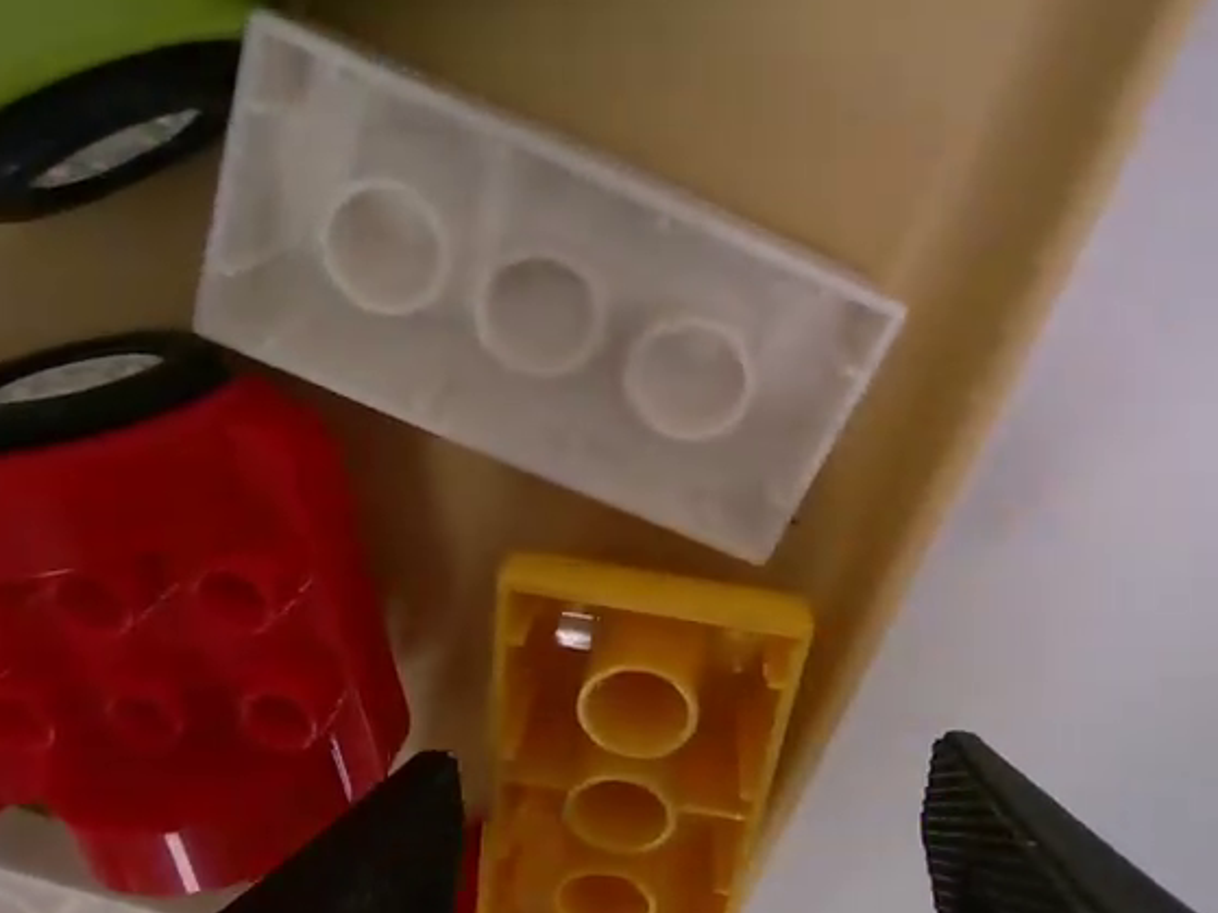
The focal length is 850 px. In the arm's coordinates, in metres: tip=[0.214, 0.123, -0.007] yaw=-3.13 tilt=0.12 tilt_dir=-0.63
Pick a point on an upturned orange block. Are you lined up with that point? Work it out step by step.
Upturned orange block: at (617, 816)
Where the gripper would land: (694, 751)
Offset right in the picture ~ -0.009 m
Offset up in the picture ~ -0.011 m
Picture right, in the arm's axes = (cos(yaw), sin(yaw)) = (cos(-3.13), sin(-3.13)) = (-1.000, -0.012)
Picture up, in the arm's axes = (-sin(yaw), cos(yaw)) = (0.012, -1.000)
Move = offset right * picture right + offset up * picture up = -0.009 * (-1.000, -0.012) + (-0.011) * (0.012, -1.000) = (0.009, 0.011) m
Goal = tip + move = (0.214, 0.123) + (0.009, 0.011) = (0.223, 0.134) m
Length of the move = sqrt(0.009**2 + 0.011**2) = 0.014 m
Lined up (within 0.02 m)? 0.014 < 0.02, so yes
